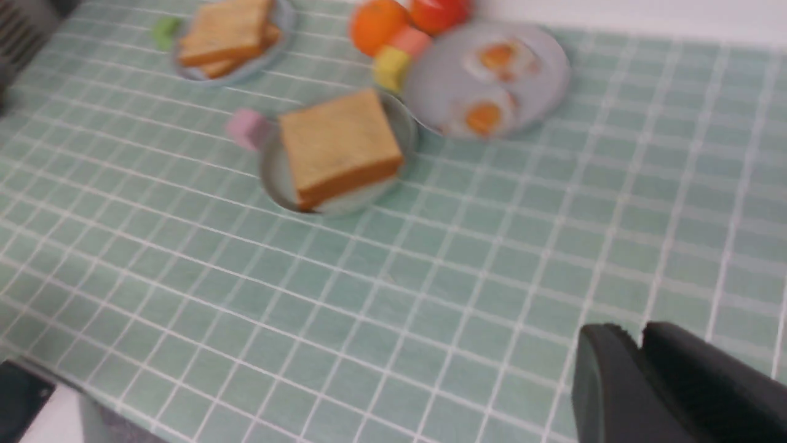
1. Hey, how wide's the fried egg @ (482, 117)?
My estimate is 85 millimetres.
